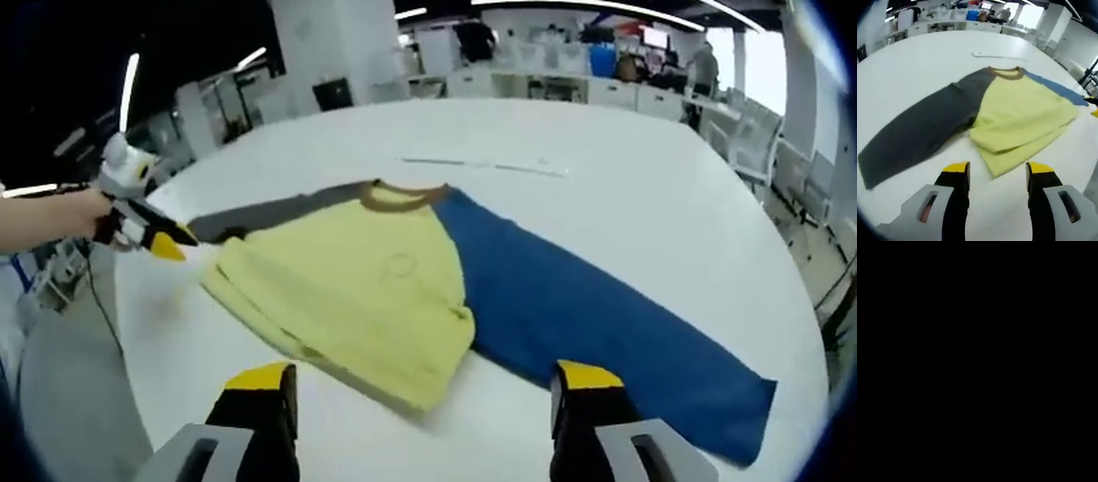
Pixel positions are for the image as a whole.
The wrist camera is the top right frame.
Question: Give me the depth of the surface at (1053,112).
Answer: 237 millimetres

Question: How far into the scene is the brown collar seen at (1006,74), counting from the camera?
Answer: 309 millimetres

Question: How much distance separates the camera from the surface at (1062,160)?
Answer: 171 millimetres

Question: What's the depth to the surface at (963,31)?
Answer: 649 millimetres

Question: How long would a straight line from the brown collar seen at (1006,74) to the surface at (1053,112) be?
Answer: 190 millimetres

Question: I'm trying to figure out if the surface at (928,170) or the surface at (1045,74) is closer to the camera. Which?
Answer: the surface at (928,170)

